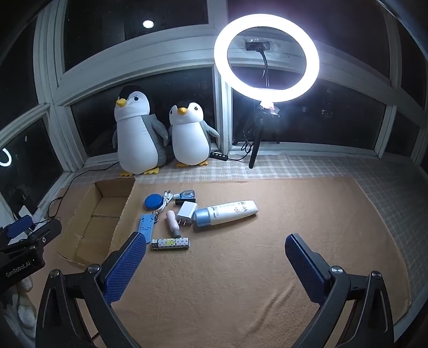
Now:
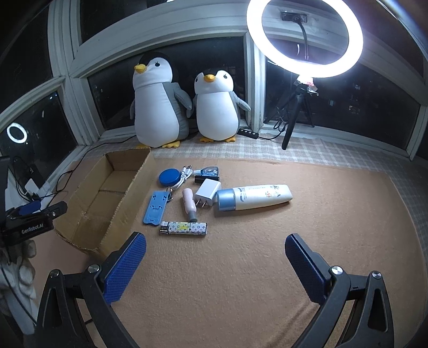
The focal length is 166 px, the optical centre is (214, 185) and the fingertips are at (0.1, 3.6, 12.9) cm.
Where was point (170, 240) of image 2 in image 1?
[161, 254]
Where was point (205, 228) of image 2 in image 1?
[188, 242]
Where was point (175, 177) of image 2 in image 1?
[159, 201]
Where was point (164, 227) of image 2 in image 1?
[154, 244]
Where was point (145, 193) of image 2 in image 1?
[134, 216]
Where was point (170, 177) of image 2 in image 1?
[154, 202]
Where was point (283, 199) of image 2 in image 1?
[250, 212]
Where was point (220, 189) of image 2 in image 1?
[197, 209]
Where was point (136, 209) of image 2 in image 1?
[129, 231]
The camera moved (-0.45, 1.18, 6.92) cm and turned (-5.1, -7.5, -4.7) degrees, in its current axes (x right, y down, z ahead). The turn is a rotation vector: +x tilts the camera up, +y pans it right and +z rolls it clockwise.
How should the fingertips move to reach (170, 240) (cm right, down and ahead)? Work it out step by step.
Match in image 1: (161, 254)
Lens distortion: too large to triangulate
Depth ≈ 26.7 cm
Right of the camera ≈ -7.6 cm
Down from the camera ≈ 9.4 cm
From the fingertips = (right, down, depth) - fingertips = (-7.6, 9.4, 26.7) - (0.1, 3.6, 12.9) = (-7.7, 5.8, 13.8) cm
Between the fingers? no
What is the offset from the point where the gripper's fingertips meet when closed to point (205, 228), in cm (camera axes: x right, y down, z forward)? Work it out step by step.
Match in image 1: (188, 242)
Lens distortion: small
With the camera's turn undone = (188, 242) rotated by (5.1, 7.5, 4.7) degrees = (207, 224)
Disparity in y = 224 - 228 = -4 px, too small to triangulate
Depth ≈ 26.8 cm
Right of the camera = (x - centre x) · depth / focal length = (205 - 214) · 26.8 / 166 = -1.5 cm
Down from the camera = (y - centre y) · depth / focal length = (228 - 185) · 26.8 / 166 = 6.9 cm
From the fingertips = (right, down, depth) - fingertips = (-1.5, 6.9, 26.8) - (0.1, 3.6, 12.9) = (-1.6, 3.3, 13.9) cm
Between the fingers? no
